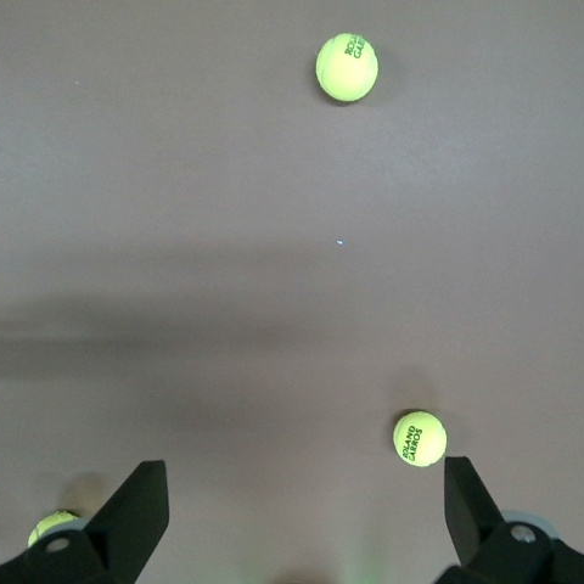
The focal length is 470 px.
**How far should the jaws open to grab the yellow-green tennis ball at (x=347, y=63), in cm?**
The yellow-green tennis ball at (x=347, y=63) has a width of 6.6 centimeters.

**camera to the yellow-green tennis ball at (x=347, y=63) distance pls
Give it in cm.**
The camera's distance to the yellow-green tennis ball at (x=347, y=63) comes out to 49.8 centimeters.

